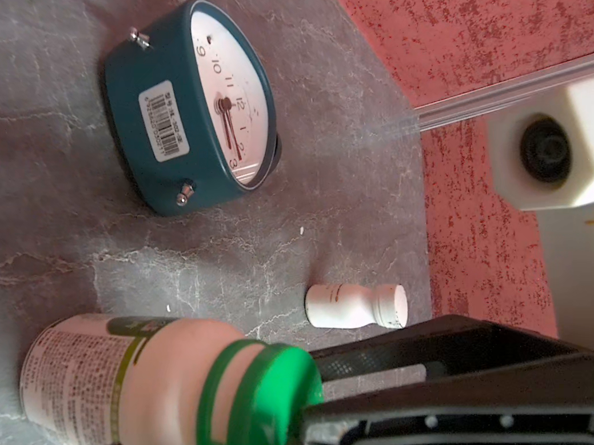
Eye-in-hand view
The surface at (192, 77) is at a depth of 0.158 m.
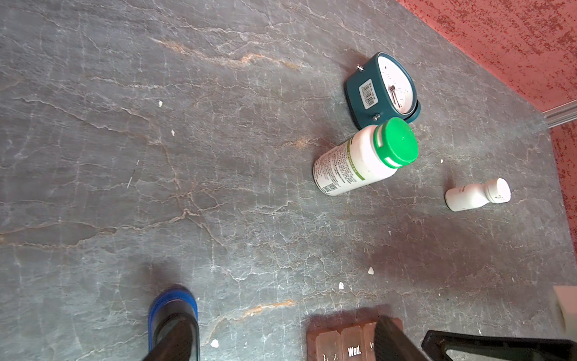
The surface at (381, 48) is at a depth of 0.433 m.
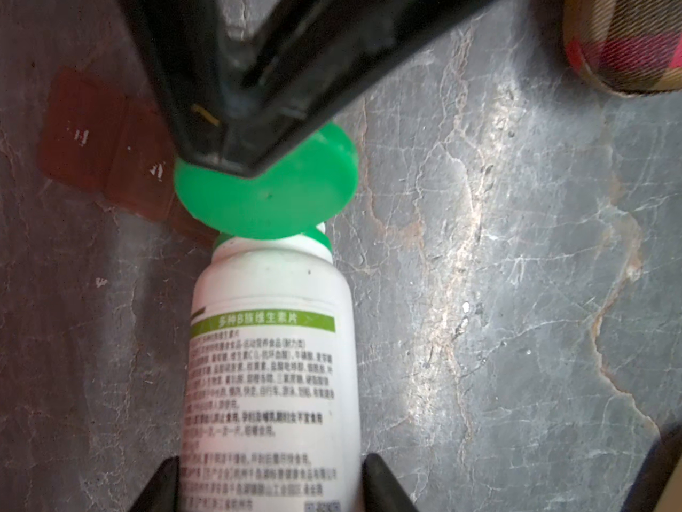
The surface at (116, 46) is at a depth of 0.141 m.
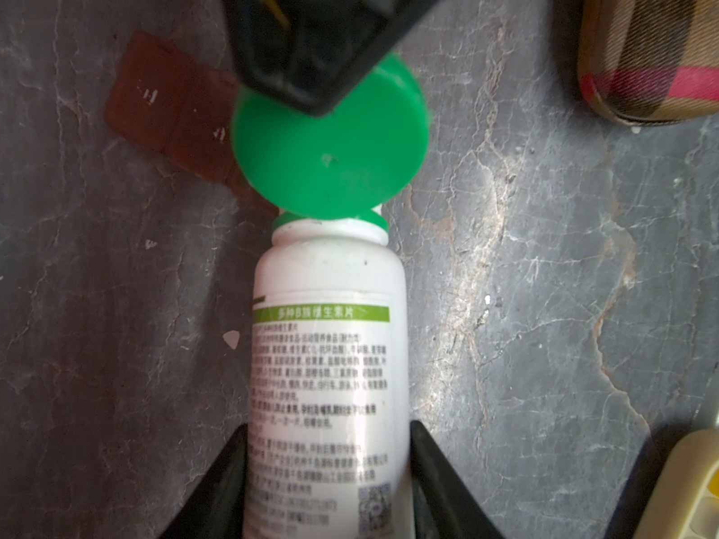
The surface at (431, 73) is at a depth of 0.147 m.
